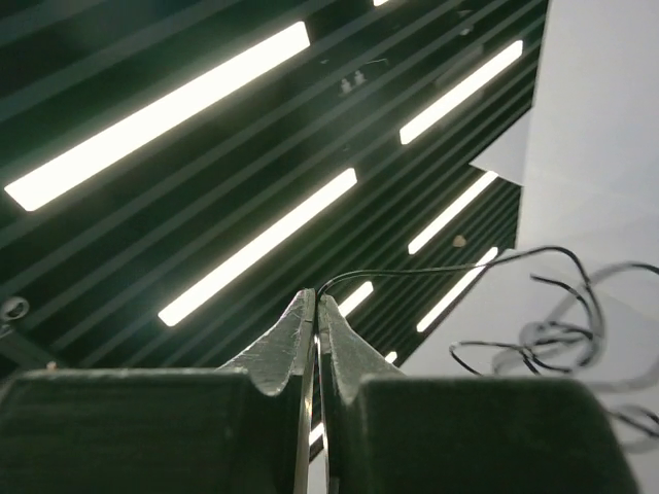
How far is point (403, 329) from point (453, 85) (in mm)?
1627

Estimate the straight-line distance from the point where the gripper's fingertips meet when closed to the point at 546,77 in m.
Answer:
0.624

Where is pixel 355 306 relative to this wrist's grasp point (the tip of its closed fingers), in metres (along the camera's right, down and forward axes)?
(0.214, 0.324, 2.352)

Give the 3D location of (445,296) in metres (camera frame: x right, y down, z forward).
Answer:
(0.921, 0.343, 2.997)

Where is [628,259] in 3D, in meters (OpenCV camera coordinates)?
(0.532, 0.016, 0.690)

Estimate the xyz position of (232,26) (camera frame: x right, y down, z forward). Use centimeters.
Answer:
(-30.8, -77.6, 138.3)

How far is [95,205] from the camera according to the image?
1.371 m

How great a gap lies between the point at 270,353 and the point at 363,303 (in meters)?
2.485

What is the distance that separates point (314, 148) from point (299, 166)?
0.365 ft

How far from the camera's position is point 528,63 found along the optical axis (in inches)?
103.43

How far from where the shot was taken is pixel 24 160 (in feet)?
3.873

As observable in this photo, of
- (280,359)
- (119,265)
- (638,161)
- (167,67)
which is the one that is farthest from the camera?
(119,265)

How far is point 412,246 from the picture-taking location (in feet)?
8.521

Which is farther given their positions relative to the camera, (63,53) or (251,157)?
(251,157)

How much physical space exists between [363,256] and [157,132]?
1.333m

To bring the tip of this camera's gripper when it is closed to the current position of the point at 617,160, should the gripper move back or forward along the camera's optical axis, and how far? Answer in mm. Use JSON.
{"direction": "forward", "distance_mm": 448}

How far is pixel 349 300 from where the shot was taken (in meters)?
2.441

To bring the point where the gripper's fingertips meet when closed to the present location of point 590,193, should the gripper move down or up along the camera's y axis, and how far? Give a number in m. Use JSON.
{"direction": "up", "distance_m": 0.112}

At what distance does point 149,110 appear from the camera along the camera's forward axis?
52.25 inches

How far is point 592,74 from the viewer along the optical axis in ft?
1.784

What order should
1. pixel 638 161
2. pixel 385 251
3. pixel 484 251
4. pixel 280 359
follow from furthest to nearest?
pixel 484 251, pixel 385 251, pixel 638 161, pixel 280 359

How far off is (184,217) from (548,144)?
49.69 inches

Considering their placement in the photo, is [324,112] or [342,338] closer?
[342,338]

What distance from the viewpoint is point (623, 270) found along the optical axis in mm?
714

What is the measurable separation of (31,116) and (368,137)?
4.478 ft

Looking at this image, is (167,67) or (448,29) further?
(448,29)

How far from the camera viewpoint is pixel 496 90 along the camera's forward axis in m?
2.505
